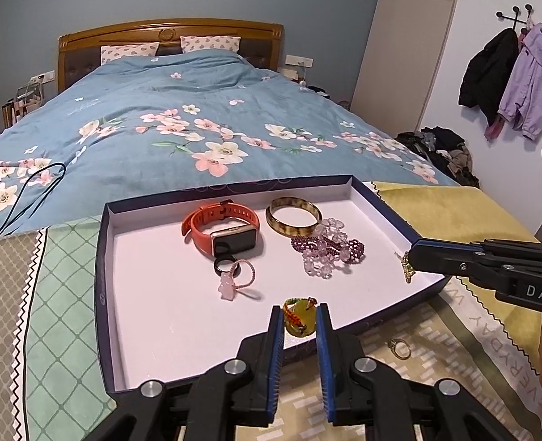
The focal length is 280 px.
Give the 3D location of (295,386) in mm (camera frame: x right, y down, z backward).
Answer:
(14, 107, -155)

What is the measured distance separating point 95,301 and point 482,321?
1.120ft

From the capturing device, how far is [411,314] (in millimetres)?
212

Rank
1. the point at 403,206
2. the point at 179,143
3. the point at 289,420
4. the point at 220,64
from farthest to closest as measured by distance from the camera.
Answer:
the point at 220,64 → the point at 179,143 → the point at 403,206 → the point at 289,420

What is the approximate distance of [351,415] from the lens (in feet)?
0.20

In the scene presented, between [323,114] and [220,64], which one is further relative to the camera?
[220,64]

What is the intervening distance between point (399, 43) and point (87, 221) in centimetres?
246.4

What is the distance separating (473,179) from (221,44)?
190.3 cm

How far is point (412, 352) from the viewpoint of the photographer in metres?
0.18

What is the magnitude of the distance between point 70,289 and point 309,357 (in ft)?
0.67

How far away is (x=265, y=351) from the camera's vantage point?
3.36 inches

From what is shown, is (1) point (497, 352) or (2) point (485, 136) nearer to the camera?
(1) point (497, 352)

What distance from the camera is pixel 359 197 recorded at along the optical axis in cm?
34.0

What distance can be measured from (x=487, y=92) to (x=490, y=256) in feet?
5.34

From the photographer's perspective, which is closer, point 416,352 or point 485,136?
point 416,352

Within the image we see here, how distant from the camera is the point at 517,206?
1.12m

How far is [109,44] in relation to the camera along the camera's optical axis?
4.706 feet

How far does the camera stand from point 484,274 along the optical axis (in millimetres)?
120

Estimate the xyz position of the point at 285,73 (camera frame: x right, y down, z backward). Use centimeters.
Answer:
(9.5, -128.1, -215.9)

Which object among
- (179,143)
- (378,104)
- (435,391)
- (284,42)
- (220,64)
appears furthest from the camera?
(378,104)

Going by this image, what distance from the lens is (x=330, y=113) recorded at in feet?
3.58

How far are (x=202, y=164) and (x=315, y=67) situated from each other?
86.59 inches

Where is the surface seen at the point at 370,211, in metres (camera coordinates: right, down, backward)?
(0.121, -0.013, -0.323)
